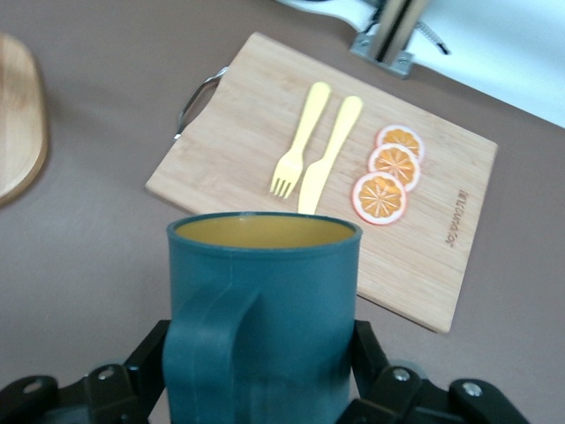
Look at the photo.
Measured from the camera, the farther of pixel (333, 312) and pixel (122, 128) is pixel (122, 128).
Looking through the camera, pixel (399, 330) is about 333 millimeters away.
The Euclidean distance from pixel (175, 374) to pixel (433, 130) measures 398 millimeters.
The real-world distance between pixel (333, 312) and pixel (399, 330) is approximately 244 millimeters.
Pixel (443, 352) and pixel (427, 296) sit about 56 millimeters from each other.
